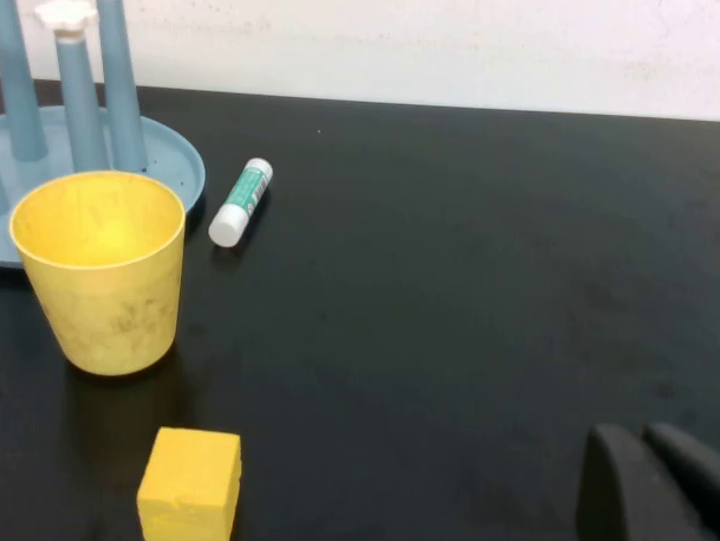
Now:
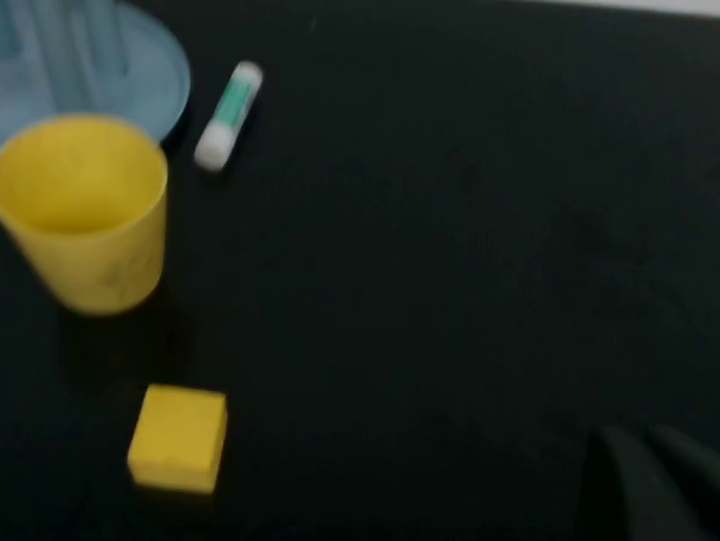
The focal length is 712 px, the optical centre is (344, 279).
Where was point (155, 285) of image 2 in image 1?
[168, 347]
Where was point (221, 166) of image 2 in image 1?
[235, 242]
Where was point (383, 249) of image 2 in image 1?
[399, 313]
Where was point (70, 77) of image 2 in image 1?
[92, 157]
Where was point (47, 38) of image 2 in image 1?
[73, 117]
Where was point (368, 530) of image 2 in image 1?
out of view
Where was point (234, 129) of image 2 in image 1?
[247, 211]
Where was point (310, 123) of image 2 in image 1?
[321, 209]
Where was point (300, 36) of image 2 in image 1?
[309, 142]
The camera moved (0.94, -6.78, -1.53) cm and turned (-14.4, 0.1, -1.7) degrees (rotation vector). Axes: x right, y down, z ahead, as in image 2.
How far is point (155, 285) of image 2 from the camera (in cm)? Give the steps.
In image 1: (168, 347)
Lens distortion: small
Without the rotation = (168, 347) rotated by (14.4, -0.1, 1.7) degrees = (166, 162)
Parallax in y = 162 - 285 = -123 px
Pixels from centre = 162 - 279 = -117 px
Depth = (focal length · move down - pixels from centre · move ahead) / parallax = (712 · (-6.78) - (-117) · (-1.53)) / (-123) = (-4827.36 - 179.01) / (-123) = -5006.37 / (-123) = 40.7 cm
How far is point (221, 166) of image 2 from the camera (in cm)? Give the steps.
In image 1: (235, 242)
Lens distortion: small
Without the rotation = (235, 242) rotated by (14.4, -0.1, 1.7) degrees = (233, 53)
Parallax in y = 53 - 166 = -113 px
Pixels from centre = 53 - 279 = -226 px
Depth = (focal length · move down - pixels from centre · move ahead) / parallax = (712 · (-6.78) - (-226) · (-1.53)) / (-113) = (-4827.36 - 345.78) / (-113) = -5173.14 / (-113) = 45.8 cm
